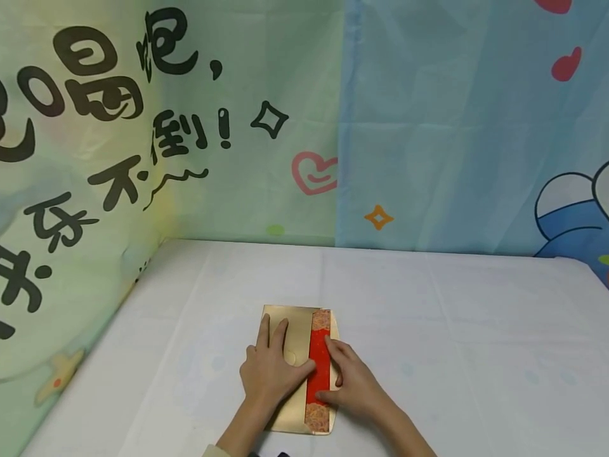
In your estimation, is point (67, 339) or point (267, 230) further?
point (267, 230)

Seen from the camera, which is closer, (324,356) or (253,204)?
(324,356)

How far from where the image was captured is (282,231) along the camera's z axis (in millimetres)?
770

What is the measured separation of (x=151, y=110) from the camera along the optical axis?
1.740 feet

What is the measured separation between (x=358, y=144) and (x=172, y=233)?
50.4 centimetres

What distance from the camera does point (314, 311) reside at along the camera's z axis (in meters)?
0.593

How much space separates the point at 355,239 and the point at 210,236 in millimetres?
361

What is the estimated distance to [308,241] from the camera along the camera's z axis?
77.9cm

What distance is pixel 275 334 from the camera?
0.534 meters

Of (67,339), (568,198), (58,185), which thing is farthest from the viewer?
(568,198)

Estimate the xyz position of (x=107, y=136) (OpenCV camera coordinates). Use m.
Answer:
(-0.300, -0.154, 0.475)

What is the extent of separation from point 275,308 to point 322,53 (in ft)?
1.613

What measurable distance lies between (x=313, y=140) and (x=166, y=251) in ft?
1.524

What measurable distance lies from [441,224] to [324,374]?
0.429 meters

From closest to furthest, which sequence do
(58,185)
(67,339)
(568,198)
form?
(58,185)
(67,339)
(568,198)

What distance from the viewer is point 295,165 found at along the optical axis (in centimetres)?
64.6

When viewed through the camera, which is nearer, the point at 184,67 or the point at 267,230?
the point at 184,67

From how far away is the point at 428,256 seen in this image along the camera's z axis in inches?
29.77

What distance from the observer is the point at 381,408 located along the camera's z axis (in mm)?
420

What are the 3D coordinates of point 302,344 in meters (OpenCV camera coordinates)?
(-0.003, 0.223, 0.543)

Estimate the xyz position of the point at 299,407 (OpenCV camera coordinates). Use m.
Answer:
(-0.008, 0.301, 0.475)

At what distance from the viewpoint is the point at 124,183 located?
53.0 centimetres

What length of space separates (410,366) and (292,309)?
22.9cm
